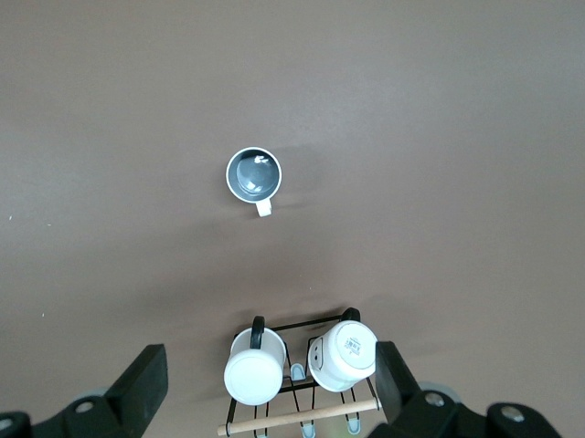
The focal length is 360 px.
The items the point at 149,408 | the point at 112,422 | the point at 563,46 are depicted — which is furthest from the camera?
the point at 563,46

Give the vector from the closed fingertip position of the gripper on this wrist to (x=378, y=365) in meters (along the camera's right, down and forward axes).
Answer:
(0.045, -0.001, -0.022)

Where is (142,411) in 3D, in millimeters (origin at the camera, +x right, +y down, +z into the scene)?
(-55, 68, 126)

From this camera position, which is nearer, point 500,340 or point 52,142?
point 52,142

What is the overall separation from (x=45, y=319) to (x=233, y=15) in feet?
2.098

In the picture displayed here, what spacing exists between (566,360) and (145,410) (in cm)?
85.0

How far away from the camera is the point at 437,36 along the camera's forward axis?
0.587m

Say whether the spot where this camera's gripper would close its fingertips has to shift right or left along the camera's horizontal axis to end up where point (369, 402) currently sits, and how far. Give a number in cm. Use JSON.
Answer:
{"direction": "right", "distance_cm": 12.3}

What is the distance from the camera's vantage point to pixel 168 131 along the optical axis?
0.601m

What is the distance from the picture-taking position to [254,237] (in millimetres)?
638

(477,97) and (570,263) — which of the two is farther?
(570,263)

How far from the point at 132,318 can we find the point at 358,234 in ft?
1.471

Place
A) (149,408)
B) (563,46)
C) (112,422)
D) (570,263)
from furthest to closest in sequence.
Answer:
(570,263) → (563,46) → (149,408) → (112,422)

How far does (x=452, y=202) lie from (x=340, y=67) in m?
0.308

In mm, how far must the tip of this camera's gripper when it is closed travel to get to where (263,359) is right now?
371

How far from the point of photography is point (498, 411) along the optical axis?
0.097 meters

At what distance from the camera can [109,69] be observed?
580mm

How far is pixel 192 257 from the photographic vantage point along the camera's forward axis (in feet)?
2.100

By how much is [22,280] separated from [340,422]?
662mm

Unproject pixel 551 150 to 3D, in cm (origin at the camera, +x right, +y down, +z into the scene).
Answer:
(45.8, -12.6, 62.5)

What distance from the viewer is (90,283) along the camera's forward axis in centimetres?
64.2

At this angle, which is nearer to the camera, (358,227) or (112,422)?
(112,422)

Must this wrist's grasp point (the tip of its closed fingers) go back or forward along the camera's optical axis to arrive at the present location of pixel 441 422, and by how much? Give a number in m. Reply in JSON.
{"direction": "back", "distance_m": 0.070}

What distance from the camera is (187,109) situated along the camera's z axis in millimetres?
596

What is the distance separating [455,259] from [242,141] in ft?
1.456

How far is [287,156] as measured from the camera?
2.016 ft

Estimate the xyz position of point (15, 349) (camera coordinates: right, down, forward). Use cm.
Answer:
(-52.3, 24.4, 65.8)
